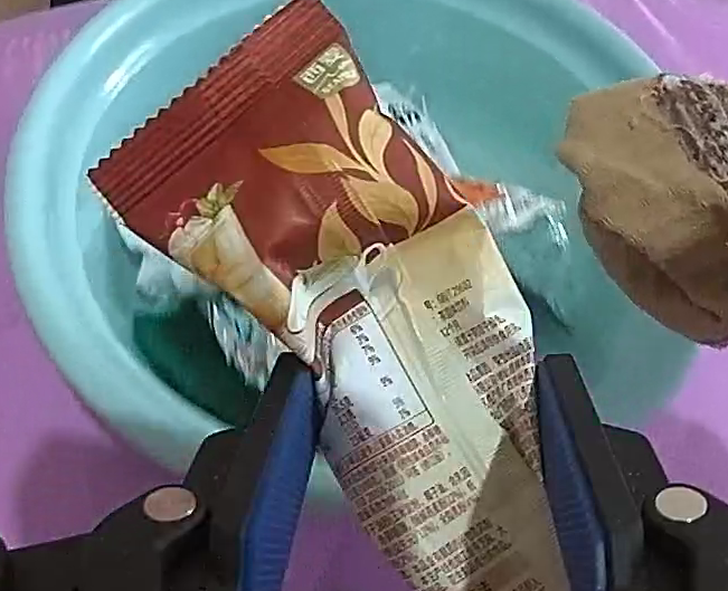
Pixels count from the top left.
Estimate the distance between the camera and pixel (368,321). -> 118 mm.
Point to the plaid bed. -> I can't spot any plaid bed.
